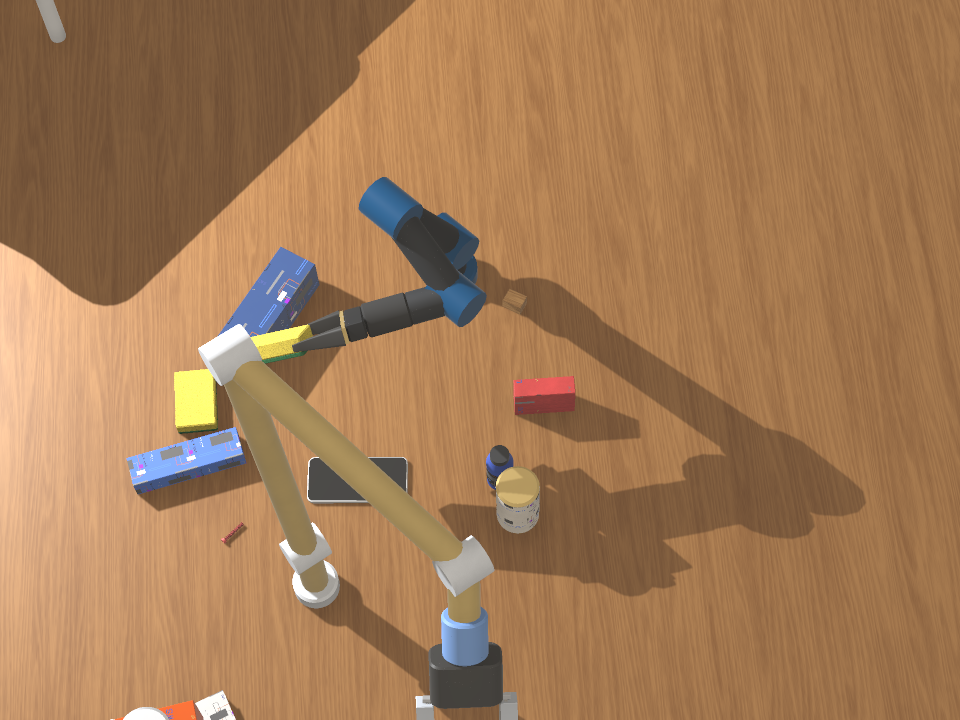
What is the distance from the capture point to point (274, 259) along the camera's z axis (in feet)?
10.113

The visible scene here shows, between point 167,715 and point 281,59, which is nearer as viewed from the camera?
point 167,715

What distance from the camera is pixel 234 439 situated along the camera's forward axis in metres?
2.988

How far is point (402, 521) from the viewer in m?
2.323

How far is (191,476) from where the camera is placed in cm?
299.2

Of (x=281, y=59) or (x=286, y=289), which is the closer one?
(x=286, y=289)

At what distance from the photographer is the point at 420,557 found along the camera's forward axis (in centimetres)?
293.9

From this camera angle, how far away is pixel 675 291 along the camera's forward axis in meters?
3.126

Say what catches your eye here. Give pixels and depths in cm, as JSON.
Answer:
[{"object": "box", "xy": [276, 295], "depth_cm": 305.5}, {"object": "can", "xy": [517, 499], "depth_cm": 284.6}]

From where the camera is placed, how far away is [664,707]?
283.2 centimetres

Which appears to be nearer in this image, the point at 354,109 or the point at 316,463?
the point at 316,463

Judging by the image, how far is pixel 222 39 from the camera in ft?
11.009

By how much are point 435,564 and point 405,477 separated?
2.124 feet

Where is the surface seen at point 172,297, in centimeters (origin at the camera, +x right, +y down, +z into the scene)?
(-50.6, -10.3, 314.0)

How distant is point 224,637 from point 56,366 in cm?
54.5

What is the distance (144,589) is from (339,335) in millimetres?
529

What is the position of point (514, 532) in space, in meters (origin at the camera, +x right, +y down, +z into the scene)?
(0.053, 0.266, 2.946)

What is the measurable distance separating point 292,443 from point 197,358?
22.0cm
